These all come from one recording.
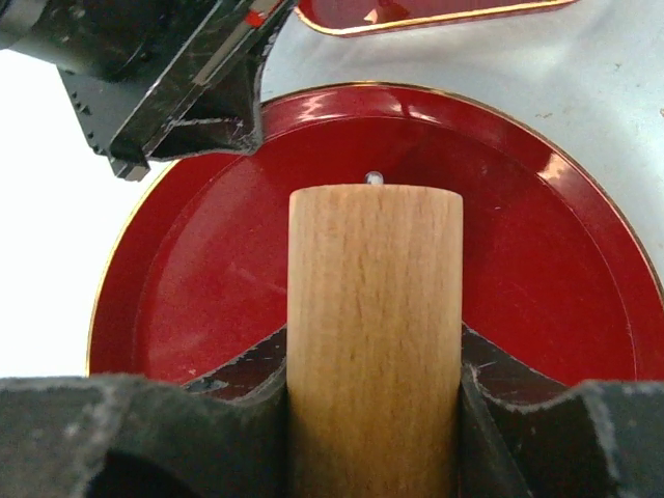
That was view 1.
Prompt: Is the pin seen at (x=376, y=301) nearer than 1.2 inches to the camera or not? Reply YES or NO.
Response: NO

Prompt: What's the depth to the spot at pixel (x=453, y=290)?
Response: about 3.1 inches

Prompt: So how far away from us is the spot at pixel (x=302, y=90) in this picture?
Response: about 9.2 inches

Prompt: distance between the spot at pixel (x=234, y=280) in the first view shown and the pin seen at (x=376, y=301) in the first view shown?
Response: about 7.9 inches

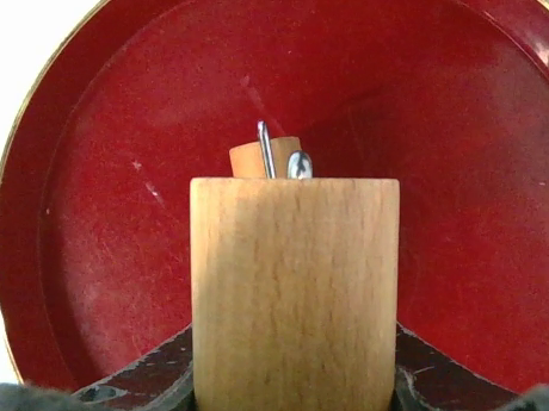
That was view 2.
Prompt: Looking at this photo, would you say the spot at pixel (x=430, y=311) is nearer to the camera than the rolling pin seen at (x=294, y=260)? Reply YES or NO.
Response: NO

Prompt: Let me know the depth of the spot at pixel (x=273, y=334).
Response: about 2.9 inches

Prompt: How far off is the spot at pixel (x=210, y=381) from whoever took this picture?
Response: about 3.1 inches

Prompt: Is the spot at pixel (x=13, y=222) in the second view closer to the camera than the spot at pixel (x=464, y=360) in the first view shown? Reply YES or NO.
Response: NO

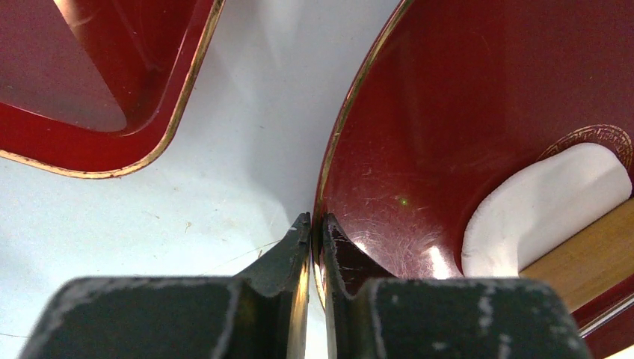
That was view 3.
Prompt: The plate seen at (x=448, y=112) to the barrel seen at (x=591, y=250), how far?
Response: about 5.2 inches

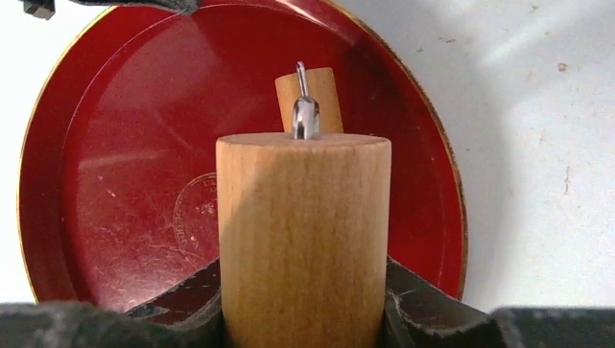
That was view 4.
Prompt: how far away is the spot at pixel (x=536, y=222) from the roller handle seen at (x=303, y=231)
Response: about 7.3 inches

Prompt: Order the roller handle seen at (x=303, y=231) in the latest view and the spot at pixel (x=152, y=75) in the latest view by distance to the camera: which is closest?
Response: the roller handle seen at (x=303, y=231) in the latest view

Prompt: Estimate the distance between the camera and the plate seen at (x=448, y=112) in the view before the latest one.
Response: about 5.5 inches

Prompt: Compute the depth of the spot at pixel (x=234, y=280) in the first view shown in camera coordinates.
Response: about 10.3 inches

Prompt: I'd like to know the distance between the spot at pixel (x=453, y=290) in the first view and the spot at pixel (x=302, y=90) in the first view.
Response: about 7.3 inches

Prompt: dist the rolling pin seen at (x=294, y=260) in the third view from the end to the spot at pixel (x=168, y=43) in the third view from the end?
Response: about 8.1 inches

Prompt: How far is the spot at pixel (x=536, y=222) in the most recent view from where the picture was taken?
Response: about 8.5 inches

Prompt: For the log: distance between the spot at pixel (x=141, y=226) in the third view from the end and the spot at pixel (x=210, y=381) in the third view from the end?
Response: about 7.5 inches

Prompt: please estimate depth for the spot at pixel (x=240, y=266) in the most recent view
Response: about 3.2 inches

